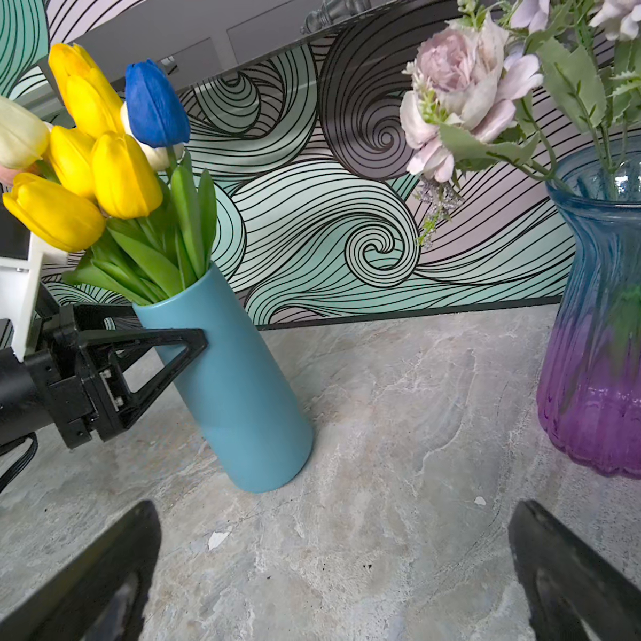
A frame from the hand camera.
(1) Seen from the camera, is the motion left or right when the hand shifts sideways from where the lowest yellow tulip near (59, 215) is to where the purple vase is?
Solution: right
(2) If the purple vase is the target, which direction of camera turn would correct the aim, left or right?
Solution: right
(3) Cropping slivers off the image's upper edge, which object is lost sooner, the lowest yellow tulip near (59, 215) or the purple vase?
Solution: the lowest yellow tulip
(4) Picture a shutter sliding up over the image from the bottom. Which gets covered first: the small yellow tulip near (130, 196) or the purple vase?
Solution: the purple vase
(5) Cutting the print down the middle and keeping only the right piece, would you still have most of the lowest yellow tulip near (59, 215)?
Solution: no
